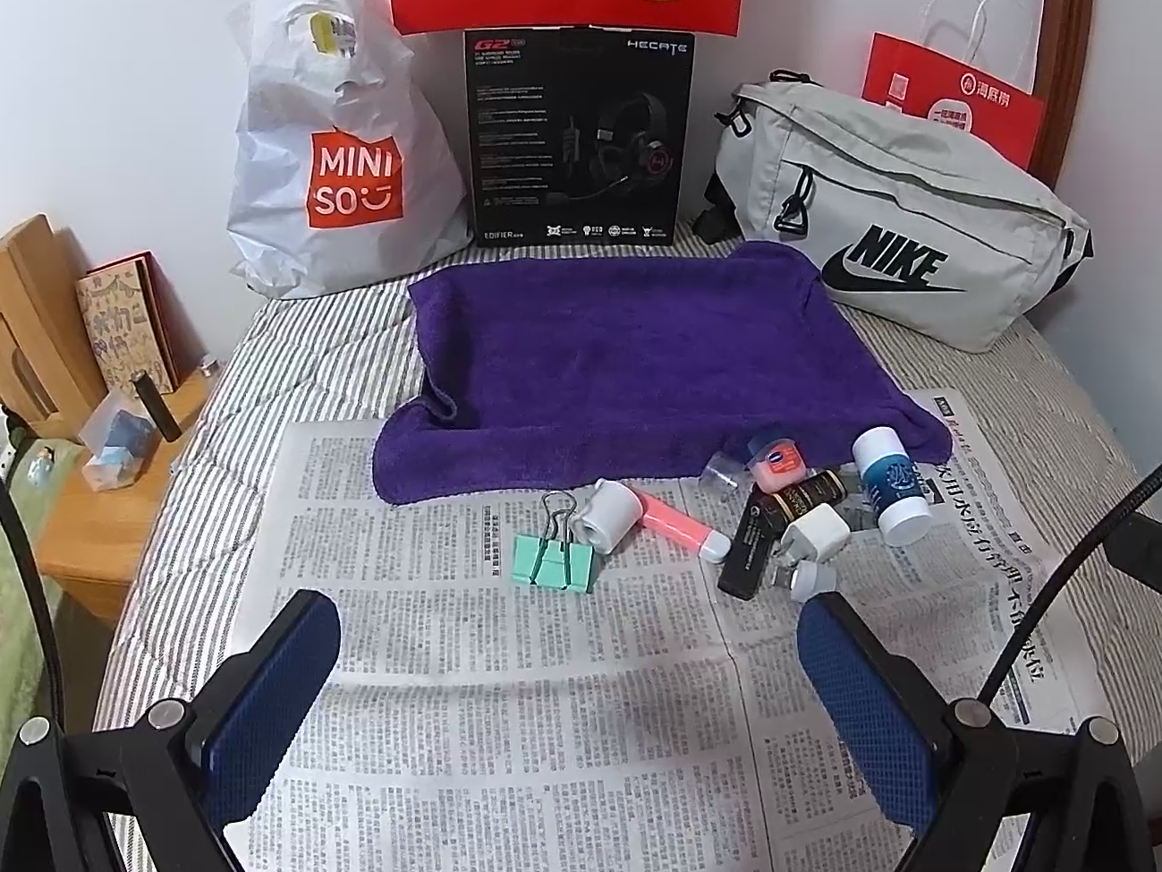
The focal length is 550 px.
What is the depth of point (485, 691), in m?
0.245
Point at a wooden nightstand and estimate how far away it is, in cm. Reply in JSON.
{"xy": [105, 498], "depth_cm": 53.0}
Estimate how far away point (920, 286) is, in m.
0.429
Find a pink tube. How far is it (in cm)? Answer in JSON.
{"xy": [681, 521], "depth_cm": 30.6}
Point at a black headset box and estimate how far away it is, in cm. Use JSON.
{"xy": [579, 140], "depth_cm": 47.0}
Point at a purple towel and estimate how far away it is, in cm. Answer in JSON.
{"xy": [632, 362], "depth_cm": 41.4}
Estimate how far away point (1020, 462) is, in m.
0.350
